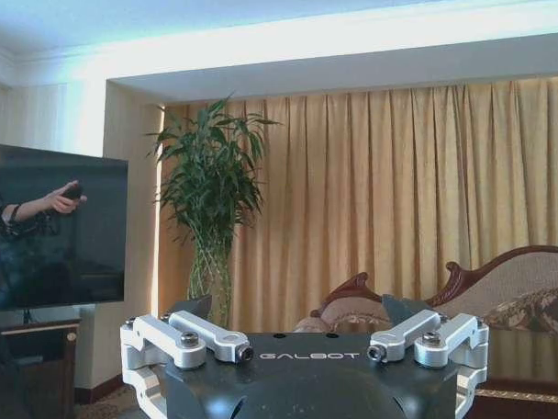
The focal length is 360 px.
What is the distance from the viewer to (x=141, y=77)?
262.9 cm

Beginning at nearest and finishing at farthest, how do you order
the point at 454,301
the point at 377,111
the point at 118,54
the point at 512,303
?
1. the point at 512,303
2. the point at 454,301
3. the point at 118,54
4. the point at 377,111

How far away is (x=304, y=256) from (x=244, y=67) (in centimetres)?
152.7

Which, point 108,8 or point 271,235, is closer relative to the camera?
point 108,8

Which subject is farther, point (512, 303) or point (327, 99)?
point (327, 99)

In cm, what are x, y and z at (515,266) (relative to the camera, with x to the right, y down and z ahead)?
(143.3, 34.3, 216.2)

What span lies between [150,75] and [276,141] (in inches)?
44.10

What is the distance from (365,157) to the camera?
2.969 metres

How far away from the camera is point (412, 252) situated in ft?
9.233

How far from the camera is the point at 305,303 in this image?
297.6 centimetres

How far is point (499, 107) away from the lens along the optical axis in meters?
2.818

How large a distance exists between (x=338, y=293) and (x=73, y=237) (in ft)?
5.605

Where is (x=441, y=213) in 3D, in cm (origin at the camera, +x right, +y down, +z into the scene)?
(126.1, 3.3, 278.3)

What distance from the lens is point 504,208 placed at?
8.974 ft

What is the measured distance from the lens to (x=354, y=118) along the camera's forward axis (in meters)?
3.026

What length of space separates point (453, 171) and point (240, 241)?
70.75 inches

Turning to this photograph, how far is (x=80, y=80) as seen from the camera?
8.786ft

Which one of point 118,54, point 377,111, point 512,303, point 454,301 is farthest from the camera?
point 377,111

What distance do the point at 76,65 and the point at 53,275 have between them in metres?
1.573

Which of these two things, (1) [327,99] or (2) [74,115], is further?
(1) [327,99]

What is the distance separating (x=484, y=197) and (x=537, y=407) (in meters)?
2.341

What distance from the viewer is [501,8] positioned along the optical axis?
209.0 cm

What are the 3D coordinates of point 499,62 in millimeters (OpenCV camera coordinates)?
(1470, -975, 2405)
